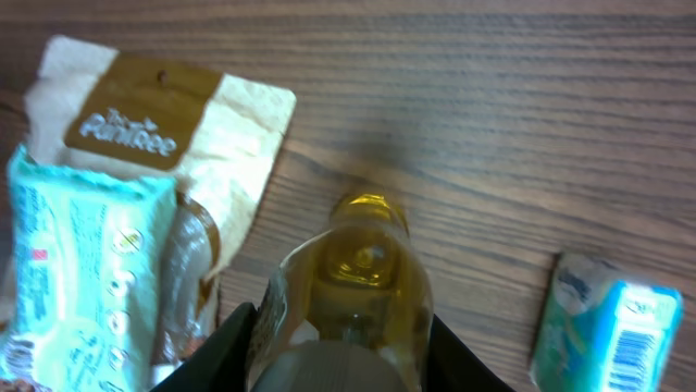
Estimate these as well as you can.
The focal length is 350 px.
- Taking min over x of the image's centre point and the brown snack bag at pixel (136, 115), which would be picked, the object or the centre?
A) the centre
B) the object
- B
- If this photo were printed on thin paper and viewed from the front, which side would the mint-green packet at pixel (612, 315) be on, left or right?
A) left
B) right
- B
